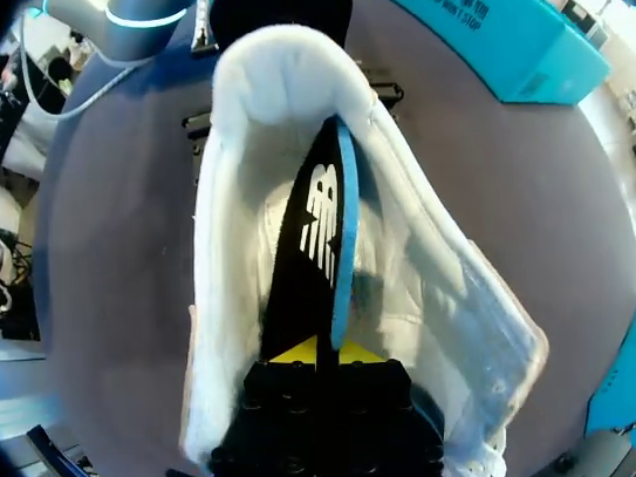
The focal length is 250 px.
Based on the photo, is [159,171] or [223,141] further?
[159,171]

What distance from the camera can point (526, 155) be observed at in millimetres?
179

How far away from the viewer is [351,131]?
8.4 centimetres

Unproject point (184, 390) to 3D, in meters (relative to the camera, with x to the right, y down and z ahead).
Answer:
(-0.096, 0.105, 0.130)

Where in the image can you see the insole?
(310, 227)

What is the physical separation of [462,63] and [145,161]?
36.6 centimetres

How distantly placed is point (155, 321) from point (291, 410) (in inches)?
5.58

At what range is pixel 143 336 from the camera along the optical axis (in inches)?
5.71

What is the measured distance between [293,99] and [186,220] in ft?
0.431

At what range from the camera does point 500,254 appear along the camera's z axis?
0.157m

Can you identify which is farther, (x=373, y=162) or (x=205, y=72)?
(x=205, y=72)

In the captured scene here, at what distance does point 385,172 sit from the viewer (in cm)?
8.4

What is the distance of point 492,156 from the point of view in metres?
0.177

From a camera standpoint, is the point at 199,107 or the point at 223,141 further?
the point at 199,107

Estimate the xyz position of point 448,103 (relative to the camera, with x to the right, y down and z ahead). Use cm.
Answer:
(12.5, -13.3, 19.0)

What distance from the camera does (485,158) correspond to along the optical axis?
0.176 m

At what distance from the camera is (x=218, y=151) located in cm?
7.7

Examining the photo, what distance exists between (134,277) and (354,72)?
201 millimetres
